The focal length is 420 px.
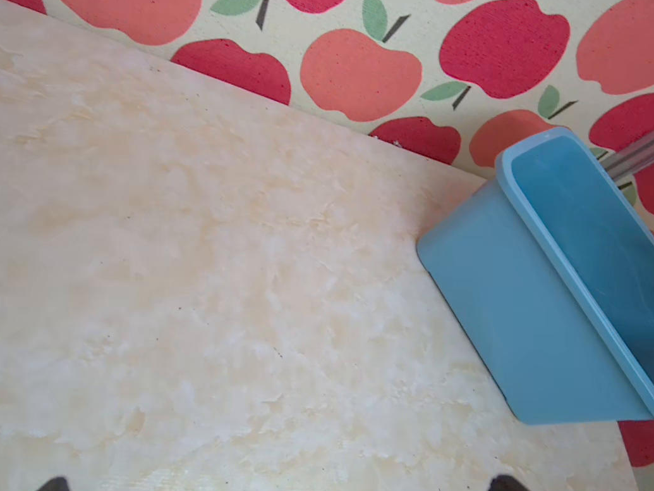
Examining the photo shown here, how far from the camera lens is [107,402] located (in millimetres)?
359

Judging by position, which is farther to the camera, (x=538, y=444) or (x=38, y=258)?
(x=538, y=444)

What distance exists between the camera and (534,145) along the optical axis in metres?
0.568

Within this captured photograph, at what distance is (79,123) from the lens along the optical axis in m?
0.457

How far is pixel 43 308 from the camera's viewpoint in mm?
361

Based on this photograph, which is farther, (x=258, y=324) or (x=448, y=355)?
(x=448, y=355)

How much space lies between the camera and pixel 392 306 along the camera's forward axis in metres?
0.581

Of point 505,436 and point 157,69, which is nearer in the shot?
point 157,69

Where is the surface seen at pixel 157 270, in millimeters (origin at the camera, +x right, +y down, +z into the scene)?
(-182, 25, 433)

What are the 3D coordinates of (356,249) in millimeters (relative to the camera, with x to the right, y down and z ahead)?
(36, 6, 593)

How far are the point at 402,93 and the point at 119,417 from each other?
574mm

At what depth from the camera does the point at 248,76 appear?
61.9 cm

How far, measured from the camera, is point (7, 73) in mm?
437

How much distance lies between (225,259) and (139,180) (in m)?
0.128

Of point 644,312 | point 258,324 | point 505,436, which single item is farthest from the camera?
point 644,312

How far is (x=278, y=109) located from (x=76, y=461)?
487 millimetres

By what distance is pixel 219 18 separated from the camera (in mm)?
543

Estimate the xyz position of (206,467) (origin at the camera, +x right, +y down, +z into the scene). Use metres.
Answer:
(-0.114, 0.193, 0.380)

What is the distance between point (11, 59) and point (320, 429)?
1.694 ft

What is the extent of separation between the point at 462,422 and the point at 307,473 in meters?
0.232

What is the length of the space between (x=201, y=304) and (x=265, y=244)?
0.366 ft

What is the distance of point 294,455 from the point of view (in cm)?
42.8

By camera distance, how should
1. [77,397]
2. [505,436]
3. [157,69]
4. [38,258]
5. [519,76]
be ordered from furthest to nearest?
[519,76] → [505,436] → [157,69] → [38,258] → [77,397]
